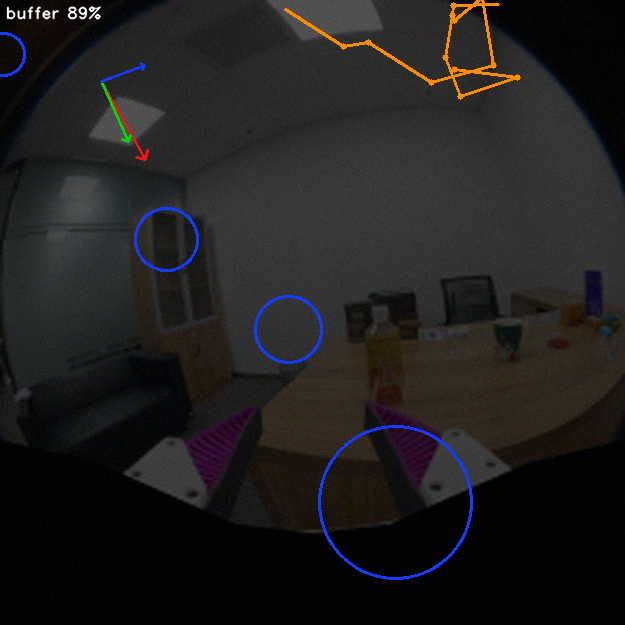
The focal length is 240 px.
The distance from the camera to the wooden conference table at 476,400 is thirty-five centimetres.
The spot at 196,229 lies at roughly two hundred twenty-two centimetres from the camera.
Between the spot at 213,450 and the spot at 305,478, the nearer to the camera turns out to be the spot at 213,450.
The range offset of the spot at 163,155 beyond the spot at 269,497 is one hundred thirty-six centimetres.
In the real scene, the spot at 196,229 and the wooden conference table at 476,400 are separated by two hundred sixty-one centimetres, point to point.
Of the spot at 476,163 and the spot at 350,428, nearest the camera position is the spot at 350,428.
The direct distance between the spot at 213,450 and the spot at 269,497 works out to forty-six centimetres.
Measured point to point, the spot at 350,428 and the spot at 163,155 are two hundred eighty-three centimetres apart.
